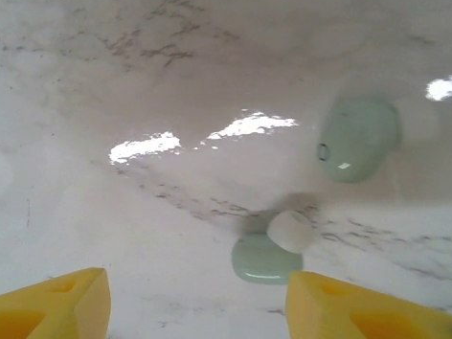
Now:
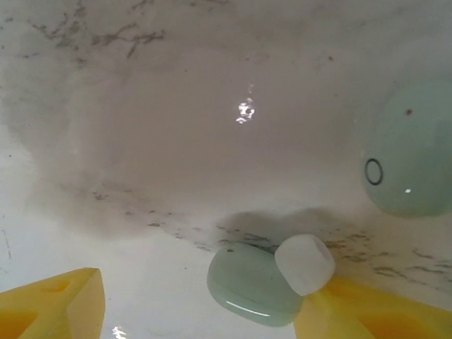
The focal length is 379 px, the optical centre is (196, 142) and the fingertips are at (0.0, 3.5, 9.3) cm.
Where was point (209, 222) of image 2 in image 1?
[205, 195]
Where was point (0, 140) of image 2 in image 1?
[48, 121]
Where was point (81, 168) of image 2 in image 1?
[111, 147]
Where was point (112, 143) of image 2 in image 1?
[140, 128]
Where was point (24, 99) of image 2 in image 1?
[77, 90]
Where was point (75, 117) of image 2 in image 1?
[115, 107]
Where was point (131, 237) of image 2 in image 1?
[140, 207]
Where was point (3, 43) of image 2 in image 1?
[71, 48]
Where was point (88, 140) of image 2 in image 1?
[122, 125]
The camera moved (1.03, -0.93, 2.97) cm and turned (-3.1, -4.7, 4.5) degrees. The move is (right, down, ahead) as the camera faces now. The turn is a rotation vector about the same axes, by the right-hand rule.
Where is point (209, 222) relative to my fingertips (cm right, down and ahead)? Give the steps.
In image 1: (205, 195)
Lens distortion: small
Without the rotation = (205, 195) rotated by (3.1, 4.7, -4.5) degrees = (239, 172)
Disparity in y = 172 - 222 = -50 px
Pixels from centre = 172 - 142 = 30 px
Depth = (focal length * move down - pixels from centre * move ahead) / disparity = (379 * (-0.93) - 30 * 2.97) / (-50) = (-352.47 - 89.1) / (-50) = -441.57 / (-50) = 8.8 cm
Right of the camera = (x - centre x) * depth / focal length = (209 - 196) * 8.8 / 379 = 0.3 cm
Down from the camera = (y - centre y) * depth / focal length = (222 - 142) * 8.8 / 379 = 1.9 cm
From the fingertips = (right, down, depth) - fingertips = (0.3, 1.9, 8.8) - (0.0, 3.5, 9.3) = (0.3, -1.6, -0.5) cm
Between the fingers? maybe
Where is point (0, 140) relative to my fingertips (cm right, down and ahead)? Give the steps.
In image 1: (48, 121)
Lens distortion: small
Without the rotation = (48, 121) rotated by (3.1, 4.7, -4.5) degrees = (80, 111)
Disparity in x = 80 - 0 = 80 px
Pixels from centre = 80 - 196 = -116 px
Depth = (focal length * move right - pixels from centre * move ahead) / disparity = (379 * 1.03 - (-116) * 2.97) / 80 = (390.37 - (-344.52)) / 80 = 734.89 / 80 = 9.2 cm
Right of the camera = (x - centre x) * depth / focal length = (0 - 196) * 9.2 / 379 = -4.8 cm
Down from the camera = (y - centre y) * depth / focal length = (140 - 142) * 9.2 / 379 = 0.0 cm
From the fingertips = (right, down, depth) - fingertips = (-4.8, 0.0, 9.2) - (0.0, 3.5, 9.3) = (-4.8, -3.5, -0.1) cm
Between the fingers? no
